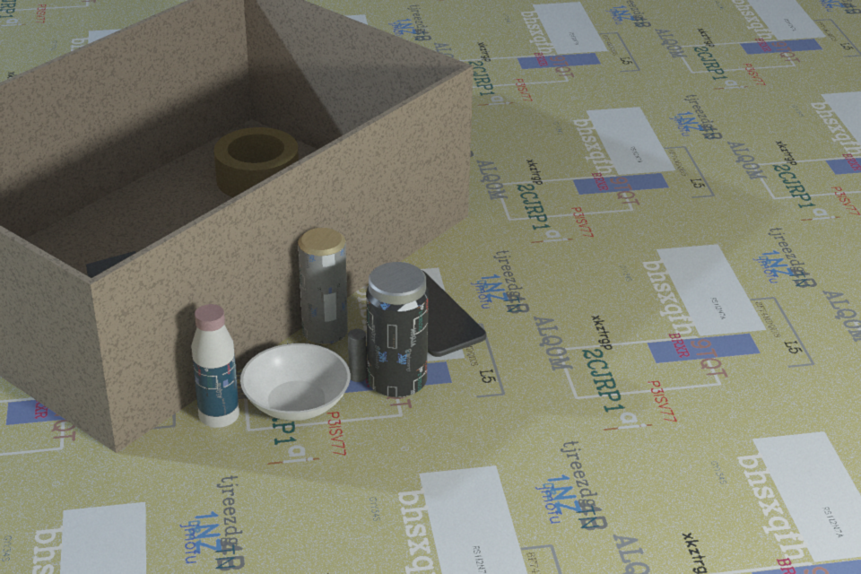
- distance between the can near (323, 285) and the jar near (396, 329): 13 centimeters
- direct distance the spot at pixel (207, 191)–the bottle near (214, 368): 48 centimeters
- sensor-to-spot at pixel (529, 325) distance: 174 centimeters
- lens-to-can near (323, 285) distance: 165 centimeters
